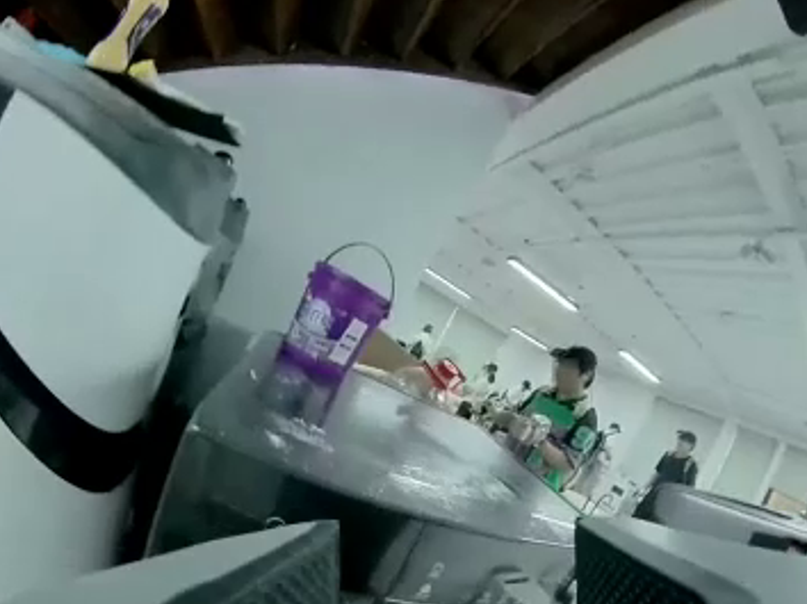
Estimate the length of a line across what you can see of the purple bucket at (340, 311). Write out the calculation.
Physical size ≈ 13.3 cm
Edge pixels: (306, 290), (372, 330)
Size in the image = √((372 − 306)² + (330 − 290)²) = 77 px
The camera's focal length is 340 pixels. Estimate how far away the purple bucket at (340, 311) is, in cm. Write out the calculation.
Distance from the camera = focal length × physical size / size in the image = 340 × 13.3 / 77 = 58.7 cm
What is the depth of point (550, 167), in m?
2.414
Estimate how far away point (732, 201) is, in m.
1.659
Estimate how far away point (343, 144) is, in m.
1.398
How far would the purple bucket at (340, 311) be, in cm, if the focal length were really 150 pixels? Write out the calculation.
Distance from the camera = focal length × physical size / size in the image = 150 × 13.3 / 77 = 25.9 cm
